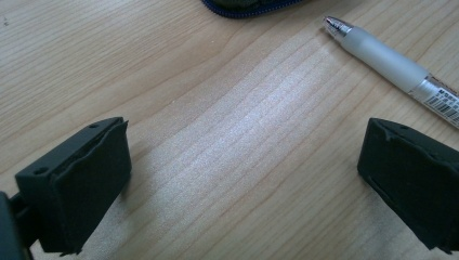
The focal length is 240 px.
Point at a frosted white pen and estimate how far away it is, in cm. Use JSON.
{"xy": [408, 76], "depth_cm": 10.6}
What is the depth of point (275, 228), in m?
0.09
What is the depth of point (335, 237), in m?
0.09
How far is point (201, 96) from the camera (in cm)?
11.0
